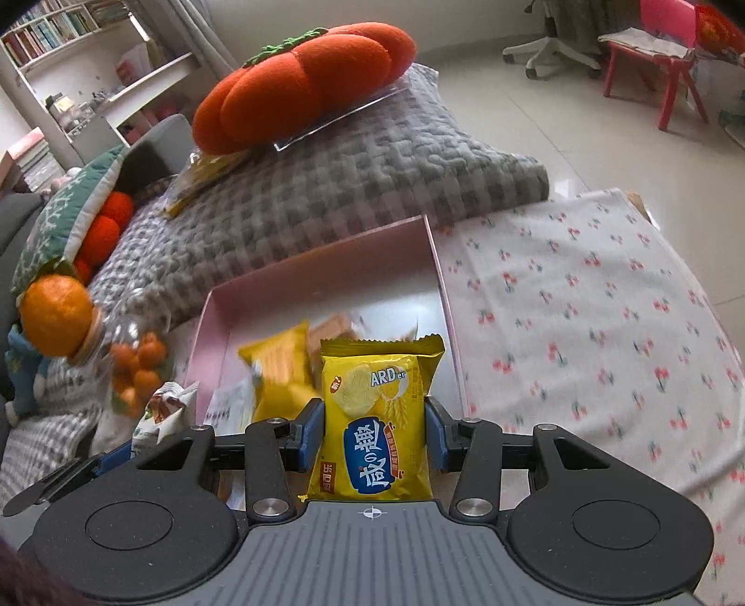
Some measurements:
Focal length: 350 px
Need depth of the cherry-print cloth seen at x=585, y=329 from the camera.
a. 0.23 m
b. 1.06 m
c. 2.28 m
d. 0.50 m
a
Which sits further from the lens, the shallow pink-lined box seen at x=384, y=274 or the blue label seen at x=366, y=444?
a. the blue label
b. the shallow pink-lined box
b
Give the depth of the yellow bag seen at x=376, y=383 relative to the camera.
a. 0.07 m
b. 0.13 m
b
